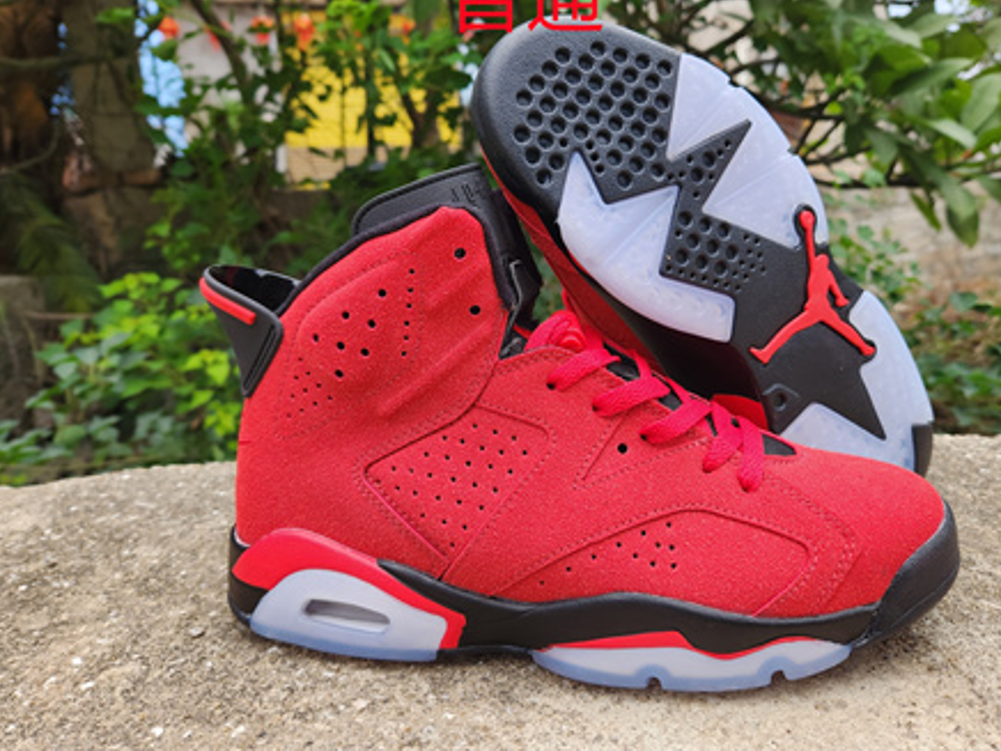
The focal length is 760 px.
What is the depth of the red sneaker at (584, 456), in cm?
31.1
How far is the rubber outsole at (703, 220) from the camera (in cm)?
45.5
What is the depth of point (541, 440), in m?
0.255
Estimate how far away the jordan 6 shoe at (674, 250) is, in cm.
45.5
